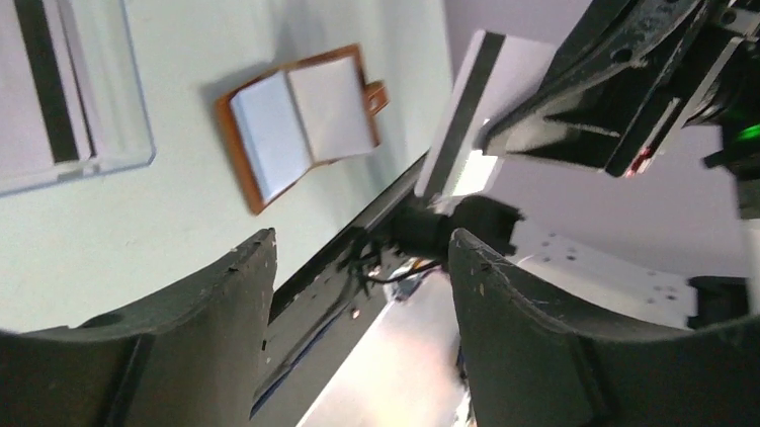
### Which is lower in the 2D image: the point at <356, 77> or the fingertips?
the fingertips

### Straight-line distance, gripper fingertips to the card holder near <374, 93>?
27cm

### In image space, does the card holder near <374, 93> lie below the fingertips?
no

